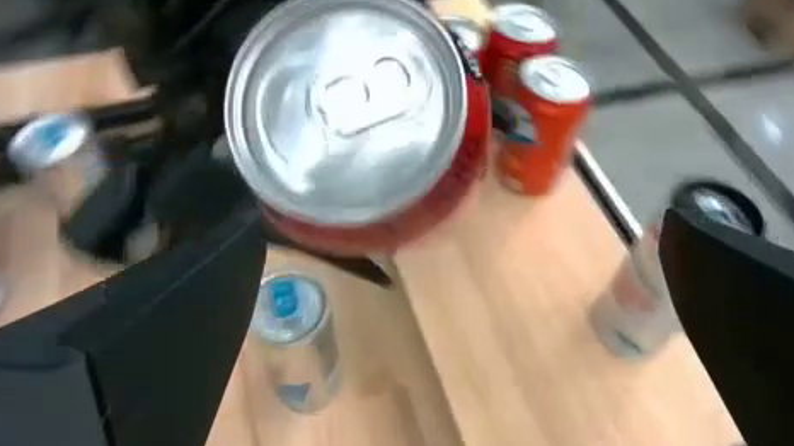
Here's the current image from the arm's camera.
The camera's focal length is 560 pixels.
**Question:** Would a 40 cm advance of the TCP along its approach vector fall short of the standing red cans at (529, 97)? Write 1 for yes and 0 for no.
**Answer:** 0

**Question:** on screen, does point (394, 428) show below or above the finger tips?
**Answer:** Below.

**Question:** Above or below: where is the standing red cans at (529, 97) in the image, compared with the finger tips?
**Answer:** Above.

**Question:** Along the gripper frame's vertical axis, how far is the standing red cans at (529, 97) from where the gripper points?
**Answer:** Down: 6.4 cm.

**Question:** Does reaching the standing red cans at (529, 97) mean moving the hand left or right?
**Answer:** Right.

